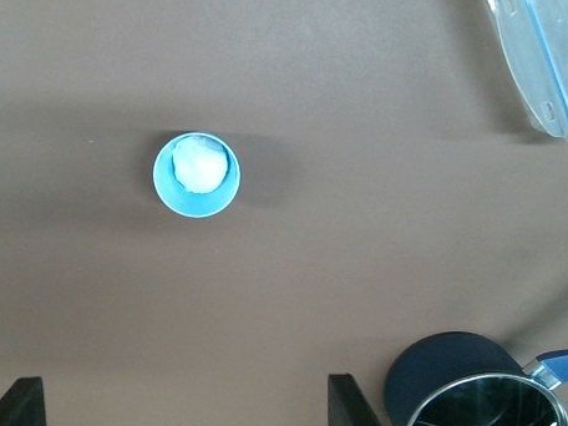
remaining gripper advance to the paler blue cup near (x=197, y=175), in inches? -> approximately 13.4 in
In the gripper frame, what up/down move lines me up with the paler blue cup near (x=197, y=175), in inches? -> 2.1 in up
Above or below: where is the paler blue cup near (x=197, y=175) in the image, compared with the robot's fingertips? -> above
